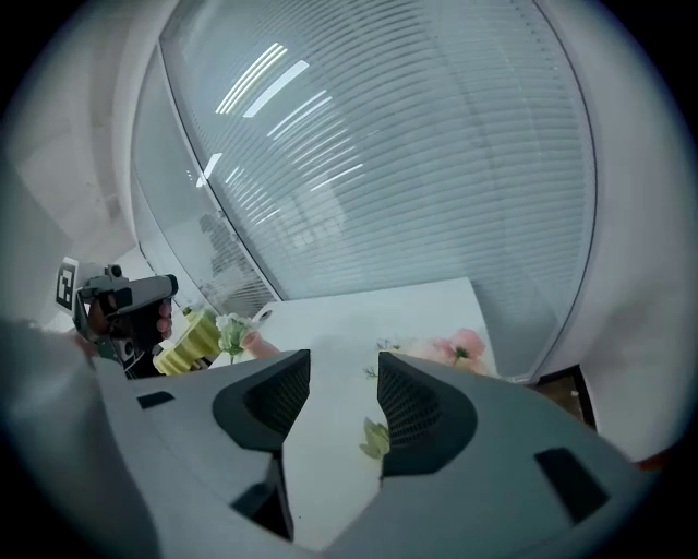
What's the depth to pixel x=303, y=320? Tell me briefly.
51.7 centimetres or so.
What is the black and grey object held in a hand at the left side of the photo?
Another hand-held gripper
Does the small pinkish vase at x=257, y=345 fall at a range of less than 50 centimetres from the camera? Yes or no?
yes
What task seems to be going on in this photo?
Someone seems to be arranging artificial flowers using hand-held grippers.
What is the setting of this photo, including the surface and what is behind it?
A white table indoors, in front of a large glass panel with closed blinds.
Say the depth of the pink bloom at x=458, y=346. Answer in a sentence.
I'd say 17.7 centimetres.
